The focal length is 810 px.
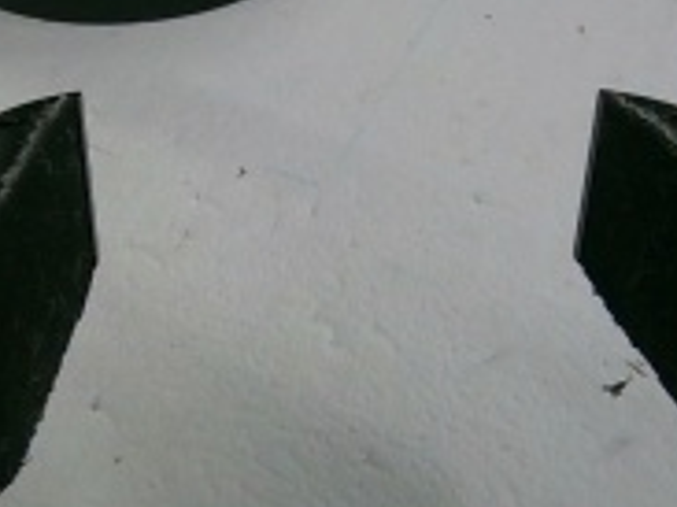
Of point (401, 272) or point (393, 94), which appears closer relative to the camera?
point (401, 272)

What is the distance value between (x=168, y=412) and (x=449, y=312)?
0.060 meters

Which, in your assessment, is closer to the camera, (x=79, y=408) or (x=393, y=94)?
(x=79, y=408)

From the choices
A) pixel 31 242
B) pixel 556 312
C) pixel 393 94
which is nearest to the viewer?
pixel 31 242

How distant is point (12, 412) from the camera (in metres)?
0.081

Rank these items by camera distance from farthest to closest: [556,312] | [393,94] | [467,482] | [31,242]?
1. [393,94]
2. [556,312]
3. [467,482]
4. [31,242]

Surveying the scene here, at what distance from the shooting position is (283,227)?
181mm

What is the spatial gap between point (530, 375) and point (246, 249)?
0.064 metres

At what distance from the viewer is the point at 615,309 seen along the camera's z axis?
4.24 inches

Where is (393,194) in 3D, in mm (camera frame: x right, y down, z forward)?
(13, -14, 189)

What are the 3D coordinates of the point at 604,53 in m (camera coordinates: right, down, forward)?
(0.072, -0.055, 0.222)

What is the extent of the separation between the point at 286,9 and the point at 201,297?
103mm

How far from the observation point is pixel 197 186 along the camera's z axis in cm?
18.8

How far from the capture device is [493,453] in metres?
0.151

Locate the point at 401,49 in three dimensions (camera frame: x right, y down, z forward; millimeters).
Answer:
(17, -56, 221)

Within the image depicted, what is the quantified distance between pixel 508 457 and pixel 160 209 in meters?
0.091

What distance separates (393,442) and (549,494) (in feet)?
0.092

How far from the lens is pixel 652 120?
3.85 inches

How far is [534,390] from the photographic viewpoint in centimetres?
15.9

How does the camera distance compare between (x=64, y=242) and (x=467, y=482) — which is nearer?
(x=64, y=242)

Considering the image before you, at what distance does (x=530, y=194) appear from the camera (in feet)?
0.622

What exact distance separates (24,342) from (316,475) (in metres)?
0.076

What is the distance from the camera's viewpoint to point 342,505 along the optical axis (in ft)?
0.473
